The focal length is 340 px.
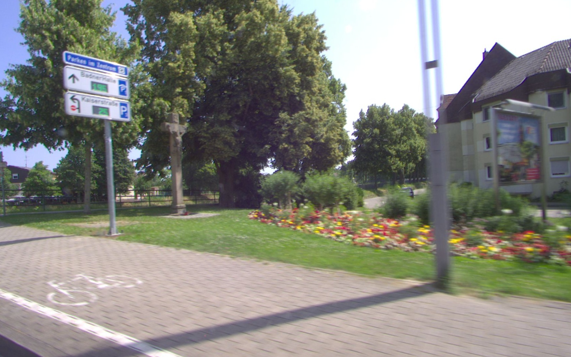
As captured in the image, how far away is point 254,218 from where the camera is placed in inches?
461

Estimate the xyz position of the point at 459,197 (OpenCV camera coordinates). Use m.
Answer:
(4.45, 0.46, 8.83)

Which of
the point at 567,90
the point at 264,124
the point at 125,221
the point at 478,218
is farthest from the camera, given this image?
the point at 567,90

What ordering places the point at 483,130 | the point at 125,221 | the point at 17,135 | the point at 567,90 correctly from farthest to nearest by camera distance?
the point at 483,130 → the point at 567,90 → the point at 17,135 → the point at 125,221

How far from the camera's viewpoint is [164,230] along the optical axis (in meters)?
8.38

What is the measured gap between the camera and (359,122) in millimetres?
54532

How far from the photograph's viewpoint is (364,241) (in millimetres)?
6959

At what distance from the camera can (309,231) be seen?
845cm

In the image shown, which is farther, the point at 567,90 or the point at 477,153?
the point at 477,153

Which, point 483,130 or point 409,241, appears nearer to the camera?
point 409,241

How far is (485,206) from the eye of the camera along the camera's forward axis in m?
8.84

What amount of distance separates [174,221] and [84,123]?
454 cm

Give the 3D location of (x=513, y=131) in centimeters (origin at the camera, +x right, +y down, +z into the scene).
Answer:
(621, -123, 952)

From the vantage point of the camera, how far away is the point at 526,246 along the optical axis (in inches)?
233

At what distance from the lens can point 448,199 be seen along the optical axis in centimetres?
399

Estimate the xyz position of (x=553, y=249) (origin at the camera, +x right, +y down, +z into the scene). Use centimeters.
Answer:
(420, 107, 548)

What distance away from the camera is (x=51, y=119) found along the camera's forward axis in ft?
40.1

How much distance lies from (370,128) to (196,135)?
42.2m

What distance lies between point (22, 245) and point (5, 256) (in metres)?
0.87

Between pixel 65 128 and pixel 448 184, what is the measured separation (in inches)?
524

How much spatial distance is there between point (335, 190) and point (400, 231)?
2.81m

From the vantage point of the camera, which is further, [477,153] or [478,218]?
[477,153]

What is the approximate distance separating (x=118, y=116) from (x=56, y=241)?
124 inches
